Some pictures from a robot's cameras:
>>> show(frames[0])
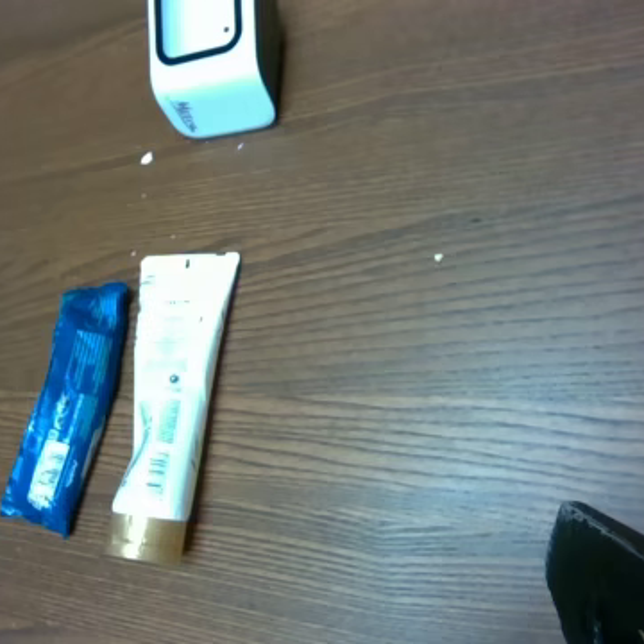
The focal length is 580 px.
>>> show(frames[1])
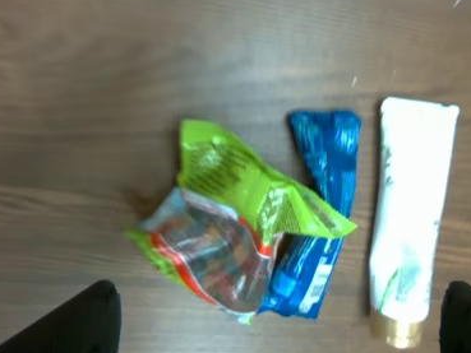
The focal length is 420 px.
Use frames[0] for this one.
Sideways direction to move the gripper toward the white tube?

left

